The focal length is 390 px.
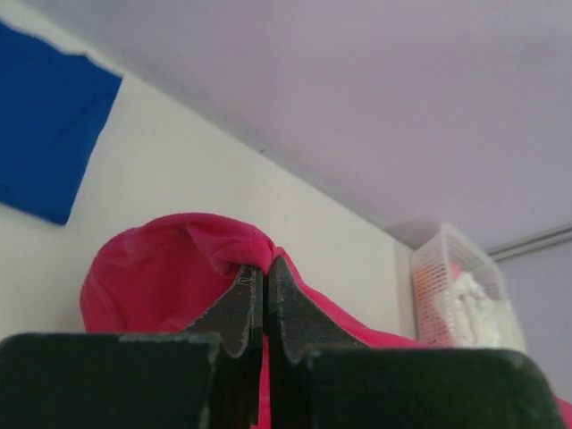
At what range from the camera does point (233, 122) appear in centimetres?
64.0

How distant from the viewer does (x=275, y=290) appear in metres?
0.104

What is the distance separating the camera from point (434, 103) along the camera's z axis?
596 millimetres

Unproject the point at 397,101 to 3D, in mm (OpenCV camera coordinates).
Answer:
(169, -172, 596)

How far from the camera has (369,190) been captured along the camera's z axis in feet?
2.548

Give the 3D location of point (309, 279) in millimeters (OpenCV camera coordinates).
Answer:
(37, 105, 630)

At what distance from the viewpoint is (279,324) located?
0.271 ft

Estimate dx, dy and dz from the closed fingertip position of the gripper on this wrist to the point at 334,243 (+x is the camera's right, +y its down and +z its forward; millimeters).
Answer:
(96, 34, 564)

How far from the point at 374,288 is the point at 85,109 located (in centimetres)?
56.6

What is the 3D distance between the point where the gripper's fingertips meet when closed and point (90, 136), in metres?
0.371

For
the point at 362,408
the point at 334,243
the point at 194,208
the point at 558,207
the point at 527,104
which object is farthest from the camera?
the point at 558,207

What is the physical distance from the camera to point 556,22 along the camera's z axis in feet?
1.611

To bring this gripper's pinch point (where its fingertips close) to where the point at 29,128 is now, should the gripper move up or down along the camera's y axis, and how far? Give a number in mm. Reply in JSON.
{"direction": "up", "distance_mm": 108}

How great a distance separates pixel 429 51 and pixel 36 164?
50.0 cm

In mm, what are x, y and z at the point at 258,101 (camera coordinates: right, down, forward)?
(-44, -177, 606)

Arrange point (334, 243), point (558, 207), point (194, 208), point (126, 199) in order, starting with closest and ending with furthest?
point (126, 199)
point (194, 208)
point (334, 243)
point (558, 207)

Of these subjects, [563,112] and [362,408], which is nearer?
[362,408]

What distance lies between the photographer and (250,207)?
60.3cm

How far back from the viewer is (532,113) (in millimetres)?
609

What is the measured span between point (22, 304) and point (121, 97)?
11.72 inches

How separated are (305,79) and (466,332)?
0.558 meters

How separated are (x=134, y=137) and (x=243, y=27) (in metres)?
0.205

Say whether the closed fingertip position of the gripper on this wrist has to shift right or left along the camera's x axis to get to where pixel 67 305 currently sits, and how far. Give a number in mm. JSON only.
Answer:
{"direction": "left", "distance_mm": 211}

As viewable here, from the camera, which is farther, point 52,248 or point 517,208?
point 517,208

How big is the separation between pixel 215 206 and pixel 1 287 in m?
0.279

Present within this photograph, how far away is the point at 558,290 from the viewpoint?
0.841m

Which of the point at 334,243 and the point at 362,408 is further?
the point at 334,243
